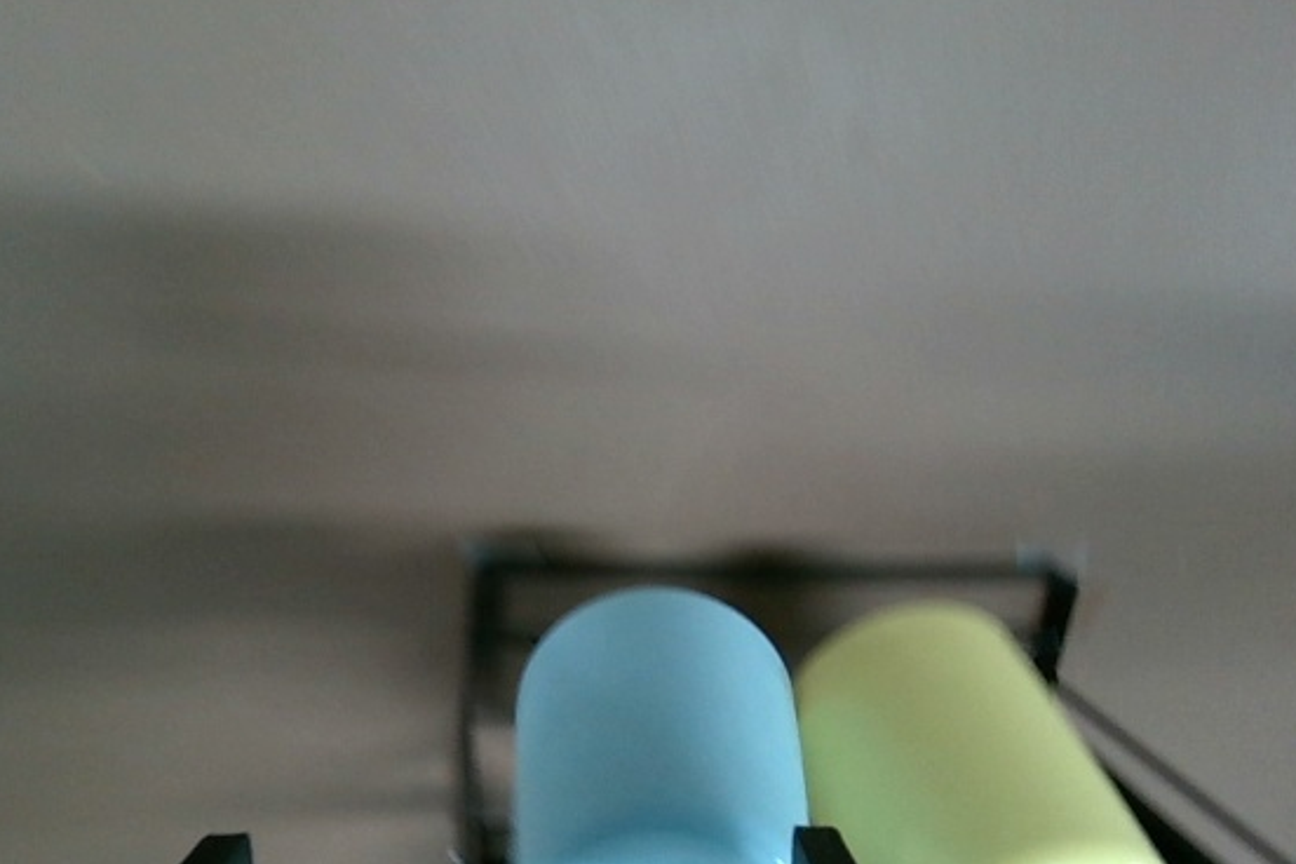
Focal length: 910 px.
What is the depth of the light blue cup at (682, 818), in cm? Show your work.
Actual size ≈ 5.9 cm
Edges: (515, 818), (804, 818)
Size in pixels = 804 - 515 = 289 px
Depth = focal length · actual size / size in pixels = 910 · 5.9 / 289 = 18.6 cm
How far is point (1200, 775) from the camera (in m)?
0.406
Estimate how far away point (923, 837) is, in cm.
18.9
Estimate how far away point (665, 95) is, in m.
0.270
